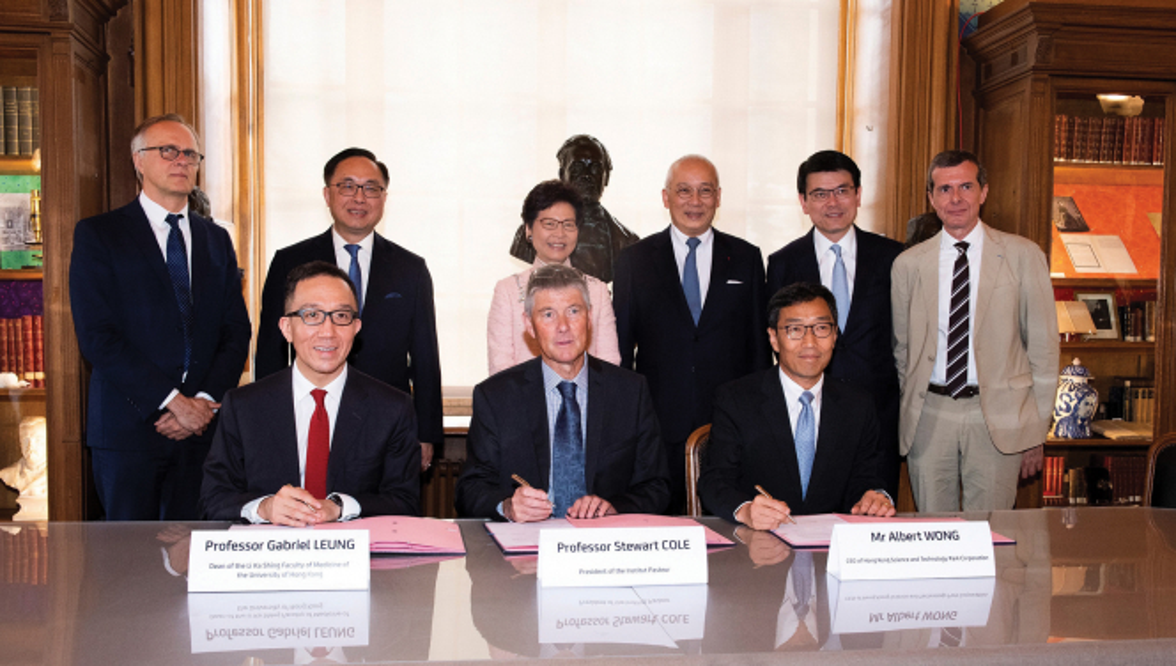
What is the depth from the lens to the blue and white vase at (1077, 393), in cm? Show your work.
Edges: (1077, 357), (1069, 438)
Actual size across the view ≈ 36.9 cm
Apparent size = √((1077 − 1069)² + (438 − 357)²) = 81 px
Focal length ≈ 930 px
Distance from the camera = focal length × actual size ÷ apparent size = 930 × 36.9 ÷ 81 = 423.7 cm
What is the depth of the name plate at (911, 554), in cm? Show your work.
Edges: (829, 551), (993, 548)
Actual size across the view ≈ 27.5 cm
Apparent size = √((993 − 829)² + (551 − 548)²) = 164 px
Distance from the camera = focal length × actual size ÷ apparent size = 930 × 27.5 ÷ 164 = 155.9 cm
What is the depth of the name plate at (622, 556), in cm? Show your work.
Edges: (538, 559), (707, 555)
Actual size across the view ≈ 26.9 cm
Apparent size = √((707 − 538)² + (559 − 555)²) = 169 px
Distance from the camera = focal length × actual size ÷ apparent size = 930 × 26.9 ÷ 169 = 148.0 cm
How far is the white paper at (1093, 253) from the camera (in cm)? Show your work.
Edges: (1059, 235), (1137, 272)
Actual size across the view ≈ 38.5 cm
Apparent size = √((1137 − 1059)² + (272 − 235)²) = 86 px
Distance from the camera = focal length × actual size ÷ apparent size = 930 × 38.5 ÷ 86 = 416.3 cm
